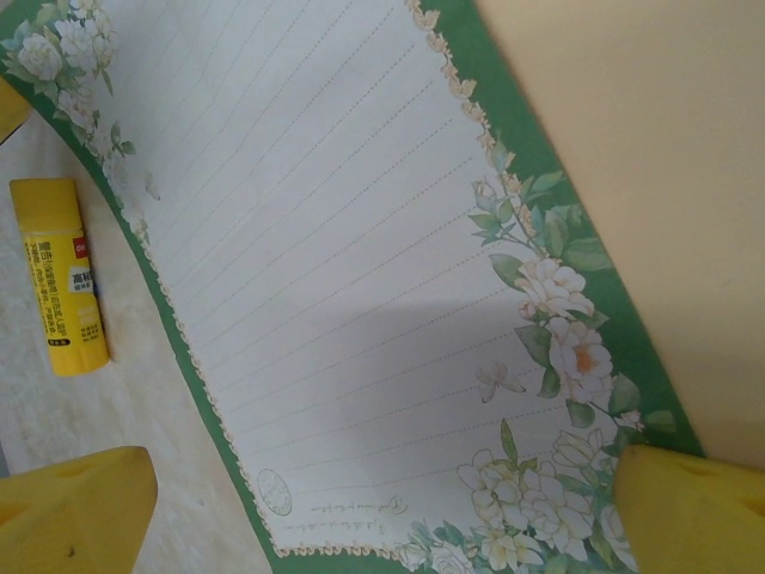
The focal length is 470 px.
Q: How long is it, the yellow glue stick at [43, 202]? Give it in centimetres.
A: Approx. 9.5cm
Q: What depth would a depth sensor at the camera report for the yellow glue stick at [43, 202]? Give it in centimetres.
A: Approx. 21.6cm
